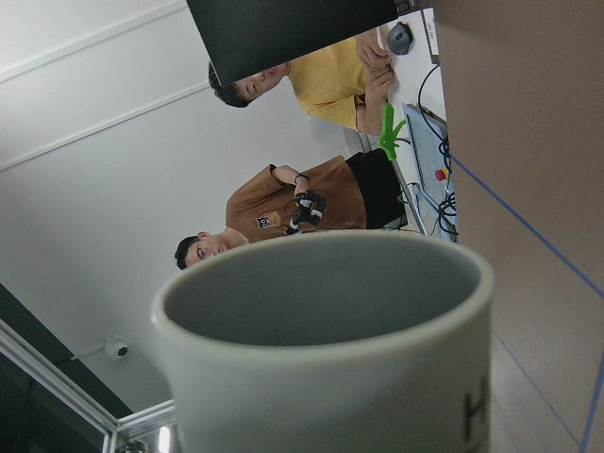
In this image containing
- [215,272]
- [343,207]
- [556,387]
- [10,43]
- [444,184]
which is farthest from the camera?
[10,43]

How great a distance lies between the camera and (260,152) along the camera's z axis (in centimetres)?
281.0

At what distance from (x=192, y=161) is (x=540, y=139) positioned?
96.04 inches

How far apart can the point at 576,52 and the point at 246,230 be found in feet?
6.153

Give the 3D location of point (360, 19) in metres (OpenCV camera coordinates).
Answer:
(0.093, -0.337, 0.714)

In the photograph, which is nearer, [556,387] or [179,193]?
[556,387]

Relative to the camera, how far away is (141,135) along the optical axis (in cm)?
259.4

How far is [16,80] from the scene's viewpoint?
2311 mm

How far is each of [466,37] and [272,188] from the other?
1.543m

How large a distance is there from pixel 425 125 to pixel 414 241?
1035mm

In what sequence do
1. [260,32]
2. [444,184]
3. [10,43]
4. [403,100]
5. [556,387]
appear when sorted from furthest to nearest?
1. [10,43]
2. [403,100]
3. [444,184]
4. [556,387]
5. [260,32]

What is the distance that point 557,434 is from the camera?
849 mm

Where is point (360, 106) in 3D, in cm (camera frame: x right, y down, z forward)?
(20.5, -43.0, 157.7)

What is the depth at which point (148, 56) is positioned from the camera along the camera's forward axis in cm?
238.1

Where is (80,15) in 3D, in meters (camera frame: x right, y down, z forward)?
(-1.134, -1.068, 2.215)

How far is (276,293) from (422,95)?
3.583ft

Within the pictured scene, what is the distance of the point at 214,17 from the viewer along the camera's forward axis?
680 millimetres

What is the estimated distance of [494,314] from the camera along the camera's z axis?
0.936m

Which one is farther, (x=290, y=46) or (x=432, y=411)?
(x=290, y=46)

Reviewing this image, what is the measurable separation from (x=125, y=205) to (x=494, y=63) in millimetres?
2639

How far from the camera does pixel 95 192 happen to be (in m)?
2.720

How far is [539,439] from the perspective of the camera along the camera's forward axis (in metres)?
0.963

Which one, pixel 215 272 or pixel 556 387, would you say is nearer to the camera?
pixel 215 272
